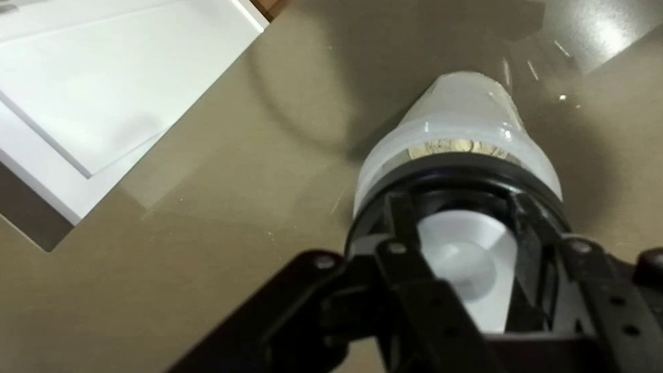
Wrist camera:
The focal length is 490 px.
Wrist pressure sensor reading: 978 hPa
what depth is the surface at column 224, row 77 at 356 millimeters
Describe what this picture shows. A black gripper is at a whitish, tapered object over a shiny brownish-grey surface, with flat white panel-like shapes in the upper left corner.
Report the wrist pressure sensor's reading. 978 hPa
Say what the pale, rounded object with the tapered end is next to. It is right next to the black gripper.
nearer the camera? the spot located at column 458, row 169 or the surface at column 466, row 146 The spot located at column 458, row 169
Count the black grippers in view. There is one black gripper.
what is distance between the spot located at column 458, row 169 and the surface at column 446, row 41 166 millimeters
